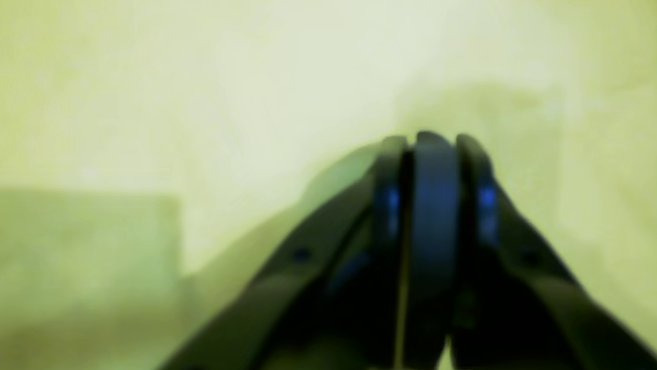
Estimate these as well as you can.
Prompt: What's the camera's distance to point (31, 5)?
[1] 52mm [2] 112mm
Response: 2

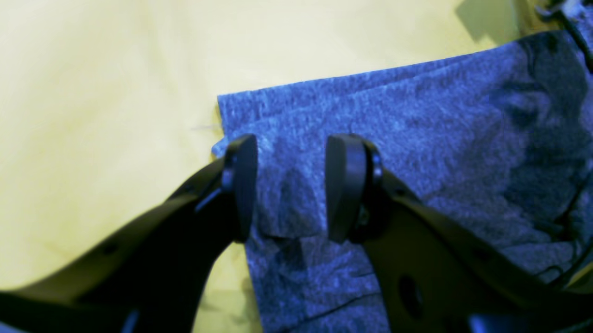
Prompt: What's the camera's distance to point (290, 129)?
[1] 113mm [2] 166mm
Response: 2

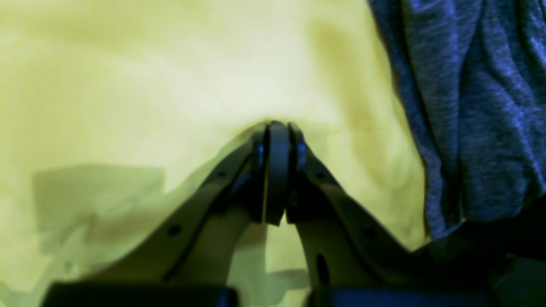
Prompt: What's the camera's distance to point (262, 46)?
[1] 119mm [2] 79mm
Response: 1

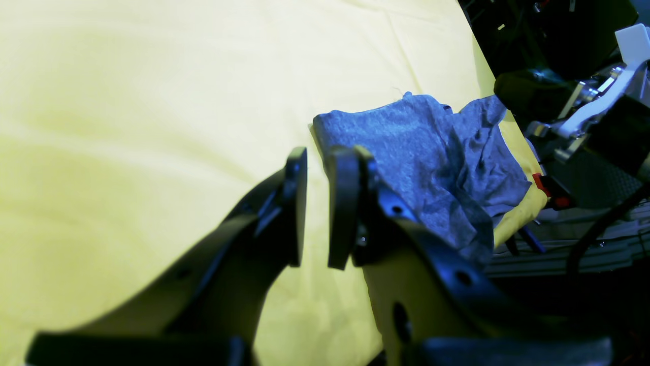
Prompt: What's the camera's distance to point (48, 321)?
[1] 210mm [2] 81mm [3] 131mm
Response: 3

